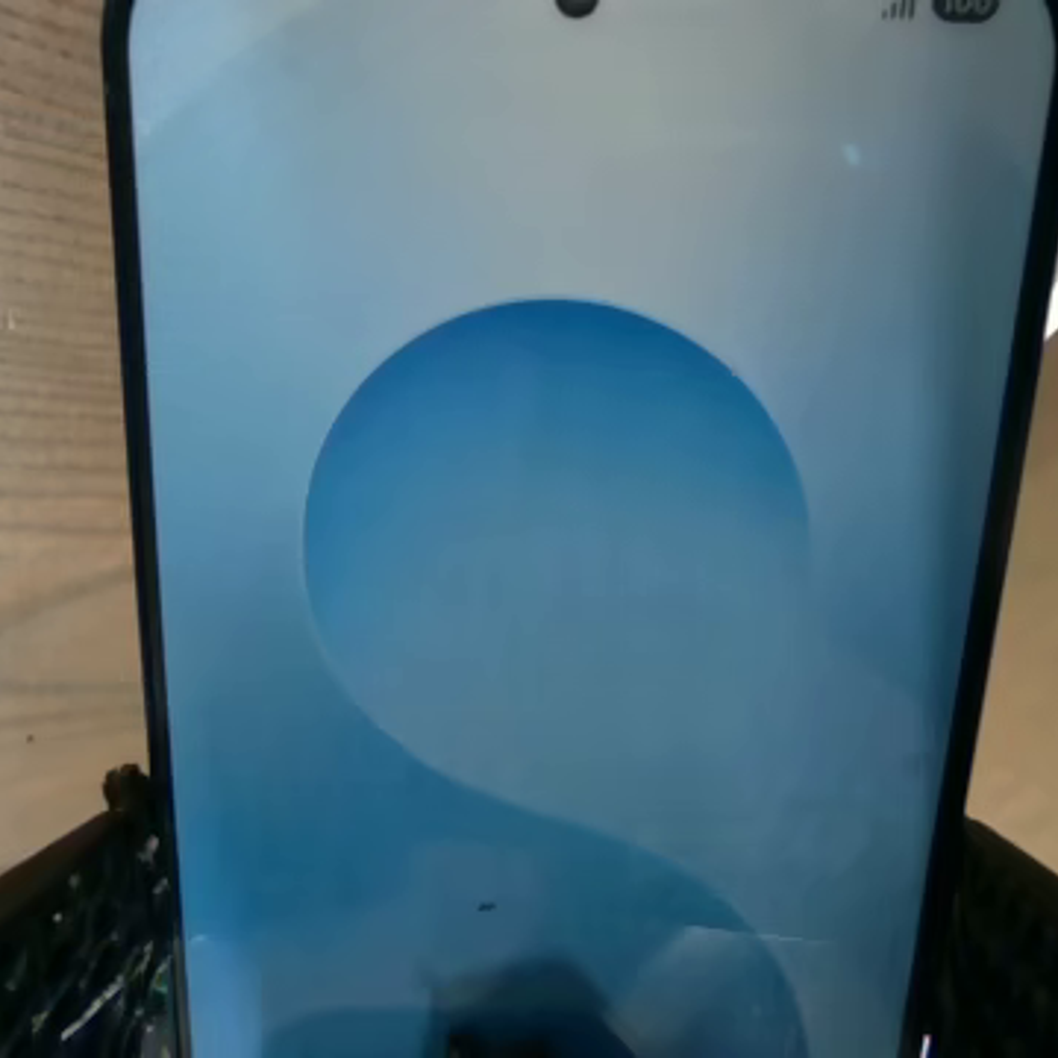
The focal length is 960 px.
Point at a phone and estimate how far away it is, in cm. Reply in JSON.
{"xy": [586, 263], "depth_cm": 6.9}
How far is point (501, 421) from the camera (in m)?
0.073
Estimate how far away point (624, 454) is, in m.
0.073
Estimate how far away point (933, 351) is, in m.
0.069
